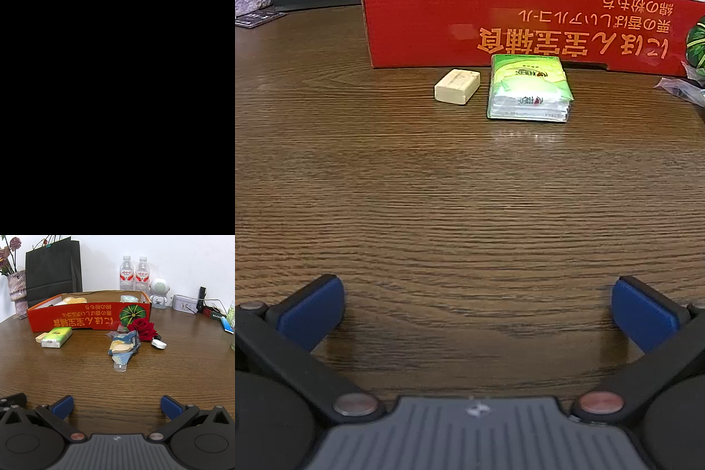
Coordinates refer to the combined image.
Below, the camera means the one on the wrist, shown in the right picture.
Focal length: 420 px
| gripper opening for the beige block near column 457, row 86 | 28 millimetres |
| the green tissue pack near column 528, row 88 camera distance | 250 millimetres |
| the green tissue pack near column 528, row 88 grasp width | 50 millimetres |
